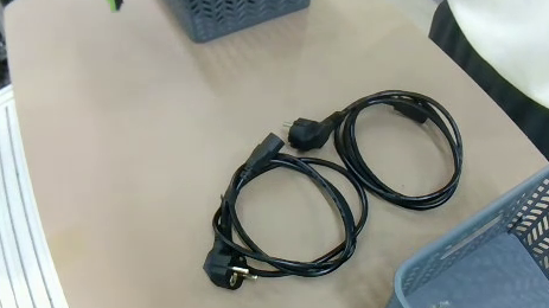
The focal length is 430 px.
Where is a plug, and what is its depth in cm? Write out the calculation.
Location: (224, 267)
Edges: (216, 285), (238, 255)
Apparent size = √((238 − 216)² + (285 − 255)²) = 37 px
Physical size ≈ 3.7 cm
Depth = focal length × physical size ÷ apparent size = 430 × 3.7 ÷ 37 = 43.0 cm
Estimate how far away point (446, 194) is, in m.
0.464
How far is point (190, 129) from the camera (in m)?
0.514
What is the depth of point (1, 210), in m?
0.605
